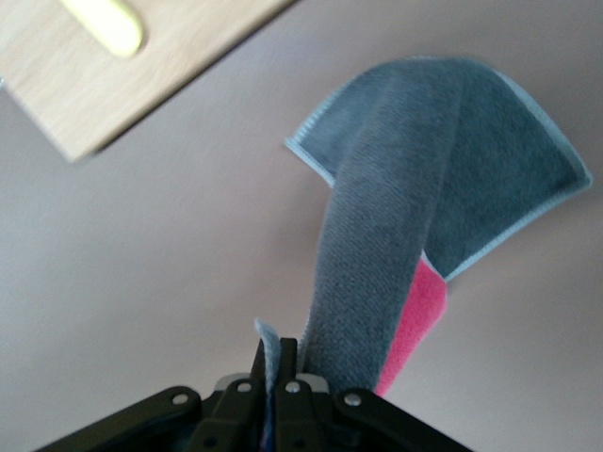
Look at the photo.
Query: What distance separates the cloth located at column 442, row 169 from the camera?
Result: roughly 7 inches
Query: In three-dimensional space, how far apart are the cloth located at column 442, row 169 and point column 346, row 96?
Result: roughly 4 inches
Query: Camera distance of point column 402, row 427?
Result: roughly 4 inches
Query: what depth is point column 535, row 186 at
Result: roughly 9 inches
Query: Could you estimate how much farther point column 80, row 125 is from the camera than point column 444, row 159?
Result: roughly 3 inches
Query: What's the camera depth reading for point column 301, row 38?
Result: roughly 9 inches
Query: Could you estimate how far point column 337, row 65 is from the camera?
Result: roughly 9 inches
